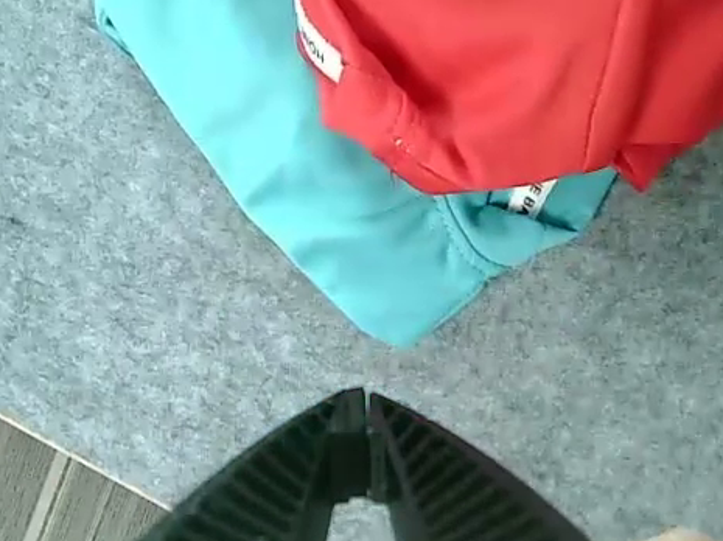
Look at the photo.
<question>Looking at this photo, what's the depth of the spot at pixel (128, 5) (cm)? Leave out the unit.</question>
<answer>22</answer>
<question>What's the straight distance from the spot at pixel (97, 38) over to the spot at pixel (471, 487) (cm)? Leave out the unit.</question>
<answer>23</answer>
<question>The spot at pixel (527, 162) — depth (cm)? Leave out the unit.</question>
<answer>17</answer>
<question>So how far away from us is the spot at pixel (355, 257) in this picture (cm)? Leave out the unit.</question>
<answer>22</answer>
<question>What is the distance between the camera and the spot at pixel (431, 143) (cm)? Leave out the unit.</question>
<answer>16</answer>
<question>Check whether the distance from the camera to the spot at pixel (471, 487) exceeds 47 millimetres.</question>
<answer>Yes.</answer>
